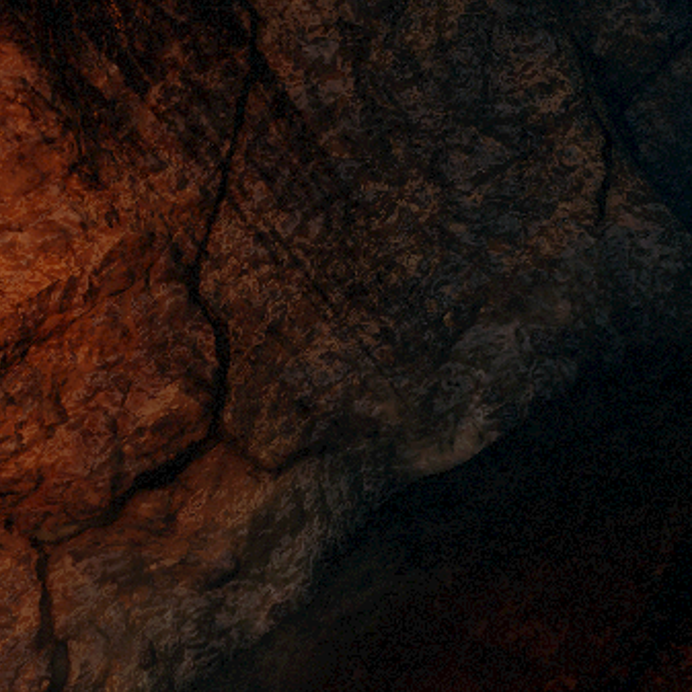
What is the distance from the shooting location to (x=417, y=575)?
378 cm

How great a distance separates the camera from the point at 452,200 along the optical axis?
423cm

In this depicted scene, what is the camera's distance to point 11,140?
2.86 m

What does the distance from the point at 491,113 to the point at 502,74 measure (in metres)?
0.25

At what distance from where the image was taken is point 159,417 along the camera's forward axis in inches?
136

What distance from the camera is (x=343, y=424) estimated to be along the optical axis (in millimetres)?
4337

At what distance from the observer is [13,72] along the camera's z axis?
2791 millimetres

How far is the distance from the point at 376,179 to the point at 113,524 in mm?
2529

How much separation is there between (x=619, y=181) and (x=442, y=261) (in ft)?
3.99

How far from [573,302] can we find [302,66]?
2239mm

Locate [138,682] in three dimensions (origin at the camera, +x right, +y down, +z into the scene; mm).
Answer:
(-1198, 1912, 3735)

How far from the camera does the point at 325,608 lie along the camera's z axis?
13.0 feet

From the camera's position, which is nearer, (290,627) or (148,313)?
(148,313)

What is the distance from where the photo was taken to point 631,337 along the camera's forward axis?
4310 millimetres

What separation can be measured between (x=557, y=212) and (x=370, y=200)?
120cm

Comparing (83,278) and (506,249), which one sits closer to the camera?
(83,278)

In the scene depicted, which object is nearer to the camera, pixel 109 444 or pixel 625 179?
pixel 109 444

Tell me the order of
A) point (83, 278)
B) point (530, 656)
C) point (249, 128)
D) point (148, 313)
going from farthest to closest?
point (249, 128) > point (148, 313) > point (83, 278) > point (530, 656)

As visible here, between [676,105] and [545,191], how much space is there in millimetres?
1491

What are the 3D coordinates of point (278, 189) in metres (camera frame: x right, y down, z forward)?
(-0.41, -0.93, 3.82)

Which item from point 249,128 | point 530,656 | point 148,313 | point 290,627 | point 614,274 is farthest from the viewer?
point 614,274

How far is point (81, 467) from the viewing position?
127 inches

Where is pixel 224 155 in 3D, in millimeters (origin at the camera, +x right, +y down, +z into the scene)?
(-699, -1088, 3629)
